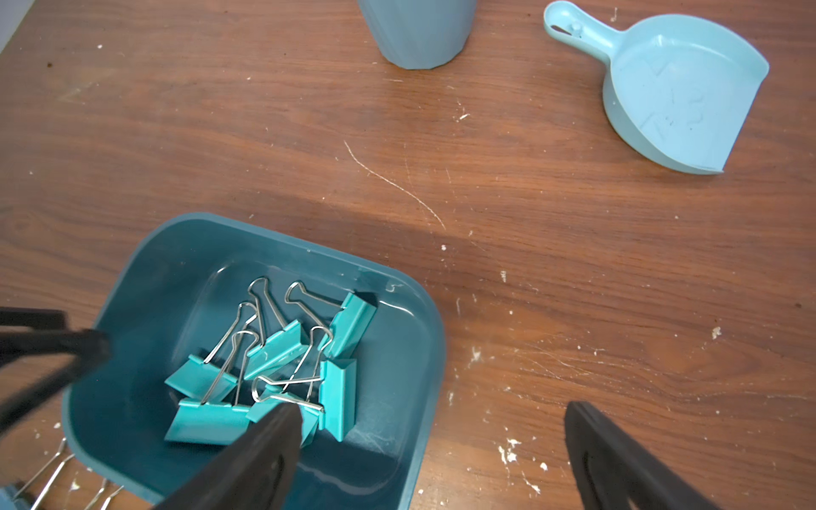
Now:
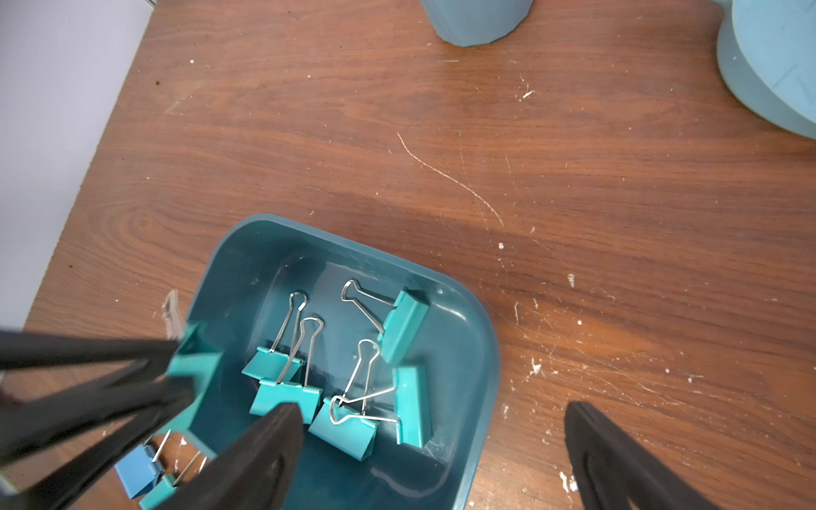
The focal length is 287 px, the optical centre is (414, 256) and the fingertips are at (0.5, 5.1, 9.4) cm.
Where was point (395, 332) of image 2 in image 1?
[342, 332]
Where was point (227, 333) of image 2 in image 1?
[144, 347]
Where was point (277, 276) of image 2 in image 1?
[209, 281]
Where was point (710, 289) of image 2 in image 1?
[606, 279]
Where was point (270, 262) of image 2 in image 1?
[202, 266]
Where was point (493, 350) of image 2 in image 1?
[441, 343]
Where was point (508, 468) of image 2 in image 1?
[454, 451]
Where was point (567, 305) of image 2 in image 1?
[500, 298]
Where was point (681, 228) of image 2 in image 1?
[584, 232]
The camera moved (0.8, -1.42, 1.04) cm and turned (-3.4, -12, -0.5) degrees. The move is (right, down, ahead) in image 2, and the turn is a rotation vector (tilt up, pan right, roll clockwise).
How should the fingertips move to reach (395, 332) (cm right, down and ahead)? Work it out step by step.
Match in image 1: (342, 332)
Lens distortion: small
Corrected for the turn = (342, 332) rotated by (3.4, 12, 0.5) degrees = (404, 312)
Shift in y = 312 - 332 = -20 px
Pixels from centre = 312 - 256 = 56 px
Depth = (focal length × move down - pixels from centre × move ahead) / shift = (287 × (-1.42) - 56 × 1.04) / (-20) = (-407.54 - 58.24) / (-20) = -465.78 / (-20) = 23.3 cm
Right of the camera ≈ -1.6 cm
Down from the camera ≈ 5.8 cm
From the fingertips = (right, down, depth) - fingertips = (-1.6, 5.8, 23.3) - (0.5, 5.1, 9.4) = (-2.1, 0.7, 13.9) cm
Is that point where the fingertips would close? no
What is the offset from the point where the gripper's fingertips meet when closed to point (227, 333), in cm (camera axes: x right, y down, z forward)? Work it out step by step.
Match in image 1: (144, 347)
Lens distortion: small
Corrected for the turn = (144, 347) rotated by (3.4, 12, 0.5) degrees = (242, 315)
Shift in y = 315 - 333 = -18 px
Pixels from centre = 315 - 256 = 59 px
Depth = (focal length × move down - pixels from centre × move ahead) / shift = (287 × (-1.42) - 59 × 1.04) / (-18) = (-407.54 - 61.36) / (-18) = -468.9 / (-18) = 26.0 cm
Right of the camera ≈ -17.1 cm
Down from the camera ≈ 6.6 cm
From the fingertips = (right, down, depth) - fingertips = (-17.1, 6.6, 26.0) - (0.5, 5.1, 9.4) = (-17.6, 1.5, 16.6) cm
Is that point where the fingertips would close? no
